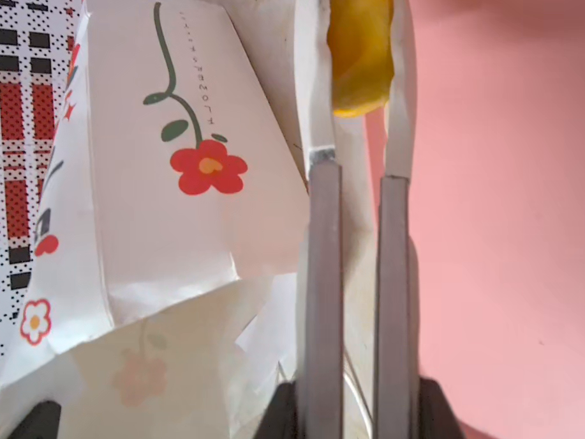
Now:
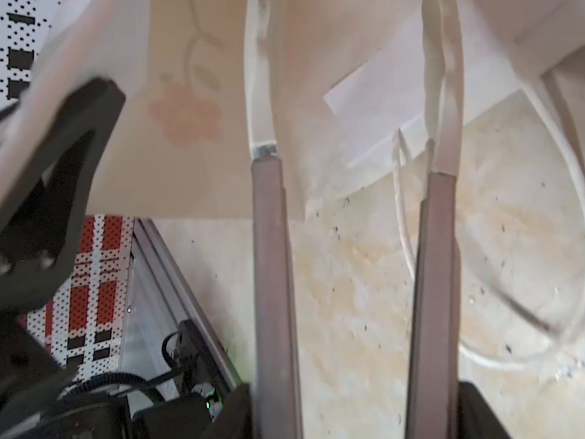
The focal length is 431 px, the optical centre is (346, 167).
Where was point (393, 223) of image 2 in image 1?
hidden
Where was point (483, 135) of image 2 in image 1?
hidden
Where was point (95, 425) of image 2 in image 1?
out of view
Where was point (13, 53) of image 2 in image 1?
hidden
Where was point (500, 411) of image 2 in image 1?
out of view
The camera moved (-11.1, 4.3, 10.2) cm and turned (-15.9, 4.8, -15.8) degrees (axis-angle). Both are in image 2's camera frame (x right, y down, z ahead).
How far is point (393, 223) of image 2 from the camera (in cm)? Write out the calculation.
In image 1: hidden, so can't triangulate
Depth ≈ 22.2 cm
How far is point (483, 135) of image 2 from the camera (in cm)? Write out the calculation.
In image 1: hidden, so can't triangulate
Depth ≈ 18.1 cm
